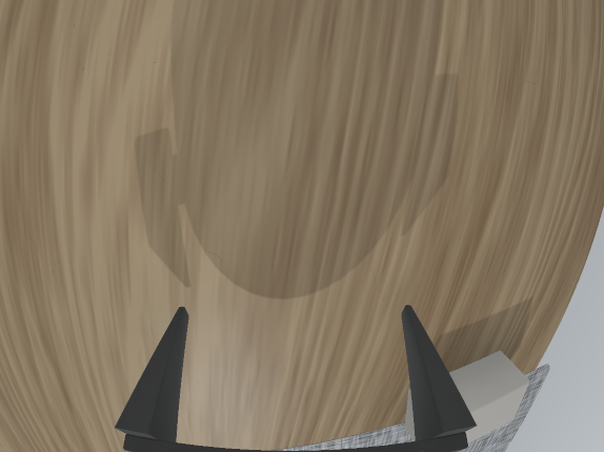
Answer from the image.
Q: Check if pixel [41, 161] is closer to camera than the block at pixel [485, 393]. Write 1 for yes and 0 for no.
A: 1
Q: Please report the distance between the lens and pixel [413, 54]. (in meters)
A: It's about 0.120 meters away.
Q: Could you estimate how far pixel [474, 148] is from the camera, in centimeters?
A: Around 13.9 centimeters.
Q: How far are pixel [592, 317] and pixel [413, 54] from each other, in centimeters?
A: Around 59.9 centimeters, point to point.
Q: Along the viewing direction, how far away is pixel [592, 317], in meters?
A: It's 0.421 meters away.
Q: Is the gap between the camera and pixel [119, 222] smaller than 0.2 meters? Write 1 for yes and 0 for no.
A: 1
